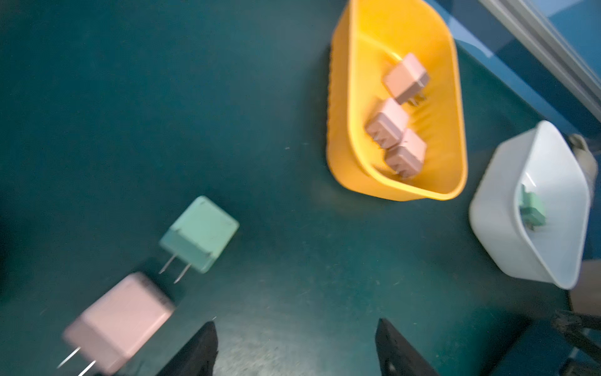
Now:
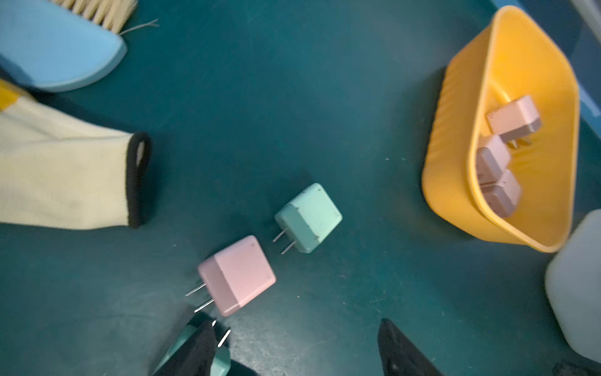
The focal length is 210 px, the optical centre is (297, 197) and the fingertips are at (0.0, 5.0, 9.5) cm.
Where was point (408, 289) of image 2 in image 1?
[337, 271]
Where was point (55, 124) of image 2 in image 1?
out of view
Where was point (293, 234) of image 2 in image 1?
[183, 258]
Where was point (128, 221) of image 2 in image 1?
out of view
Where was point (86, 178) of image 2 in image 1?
out of view
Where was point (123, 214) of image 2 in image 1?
out of view
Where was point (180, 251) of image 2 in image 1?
[50, 317]
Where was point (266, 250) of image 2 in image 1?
[160, 281]
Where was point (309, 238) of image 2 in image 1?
[201, 257]
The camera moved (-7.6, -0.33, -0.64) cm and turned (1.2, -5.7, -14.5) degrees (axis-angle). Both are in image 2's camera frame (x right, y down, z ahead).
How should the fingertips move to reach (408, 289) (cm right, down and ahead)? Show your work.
In image 1: (337, 271)
Lens distortion: small
Without the rotation = (337, 271) rotated by (-1.2, 5.7, 14.5) degrees = (338, 288)
Disparity in x = 338 − 408 = -70 px
Pixels from centre = 338 − 297 = 41 px
Depth = (focal length × move right − pixels from centre × move ahead) ÷ disparity = (210 × (-7.6) − 41 × (-0.64)) ÷ (-70) = (-1596 − (-26.24)) ÷ (-70) = -1569.76 ÷ (-70) = 22.4 cm
Right of the camera ≈ 11.9 cm
Down from the camera ≈ 9.1 cm
Offset = (right, down, depth) − fingertips = (11.9, 9.1, 22.4) − (0.0, 5.0, 9.5) = (11.9, 4.1, 12.9) cm
Between the fingers? no
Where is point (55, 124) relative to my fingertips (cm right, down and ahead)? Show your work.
In image 1: out of view, so can't triangulate
Depth by eye ≈ 13.0 cm
Right of the camera ≈ -15.0 cm
Down from the camera ≈ -4.3 cm
Offset = (right, down, depth) − fingertips = (-15.0, -4.3, 13.0) − (0.0, 5.0, 9.5) = (-15.0, -9.3, 3.5) cm
Between the fingers? no
